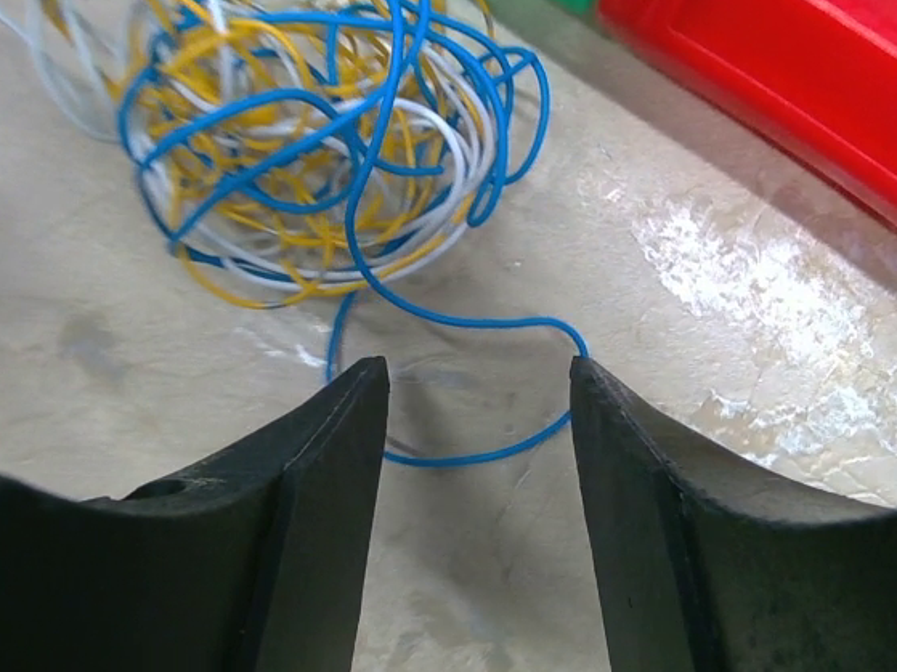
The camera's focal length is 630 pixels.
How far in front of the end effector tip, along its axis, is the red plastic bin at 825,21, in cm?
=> Approximately 2.8 cm.
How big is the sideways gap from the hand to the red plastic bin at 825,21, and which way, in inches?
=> 2.5 in to the right.
